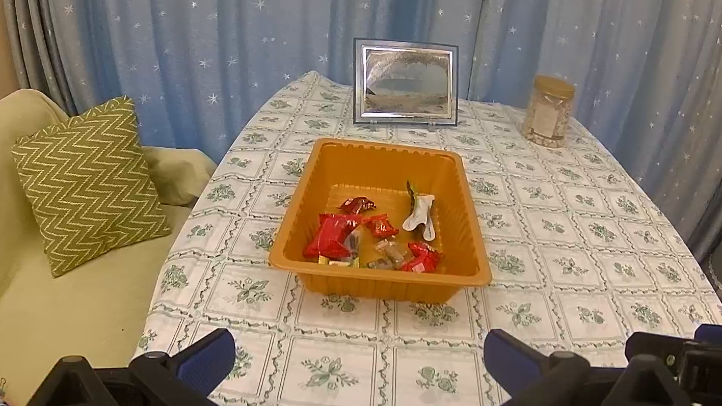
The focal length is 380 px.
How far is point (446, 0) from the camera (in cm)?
77.2
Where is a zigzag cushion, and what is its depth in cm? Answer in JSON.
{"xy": [88, 187], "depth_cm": 78.7}
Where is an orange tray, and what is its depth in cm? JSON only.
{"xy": [340, 169], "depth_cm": 56.0}
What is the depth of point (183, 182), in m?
1.01
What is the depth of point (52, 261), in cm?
77.6
